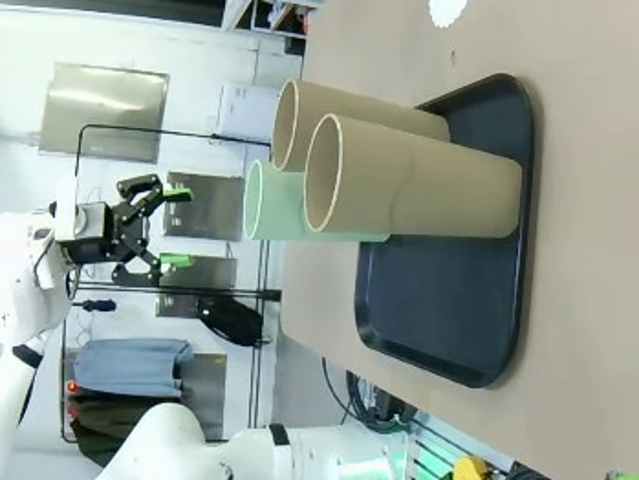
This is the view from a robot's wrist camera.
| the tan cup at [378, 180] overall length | 7 inches |
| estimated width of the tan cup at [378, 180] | 3 inches |
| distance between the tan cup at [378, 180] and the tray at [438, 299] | 8 inches |
